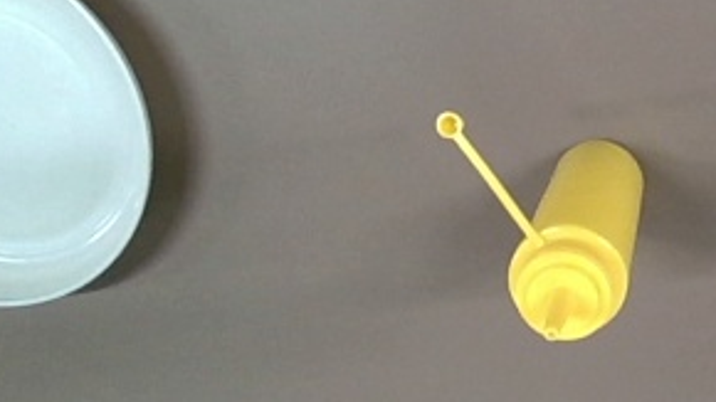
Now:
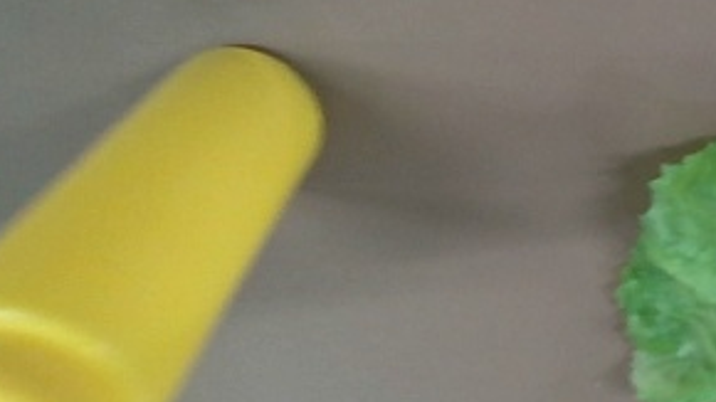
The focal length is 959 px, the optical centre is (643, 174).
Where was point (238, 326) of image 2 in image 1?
hidden
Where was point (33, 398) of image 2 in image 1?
[595, 264]
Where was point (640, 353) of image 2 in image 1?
out of view
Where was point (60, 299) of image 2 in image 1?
[593, 228]
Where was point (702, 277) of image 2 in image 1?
out of view
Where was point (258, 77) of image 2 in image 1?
[619, 155]
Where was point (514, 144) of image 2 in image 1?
out of view
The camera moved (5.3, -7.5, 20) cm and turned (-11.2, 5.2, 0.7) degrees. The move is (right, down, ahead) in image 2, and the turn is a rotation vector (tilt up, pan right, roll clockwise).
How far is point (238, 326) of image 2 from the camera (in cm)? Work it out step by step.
Same point in image 1: hidden, so can't triangulate
Depth ≈ 33.3 cm
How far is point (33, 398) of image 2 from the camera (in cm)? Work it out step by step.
Same point in image 1: (595, 264)
Lens distortion: too large to triangulate
Depth ≈ 16.3 cm
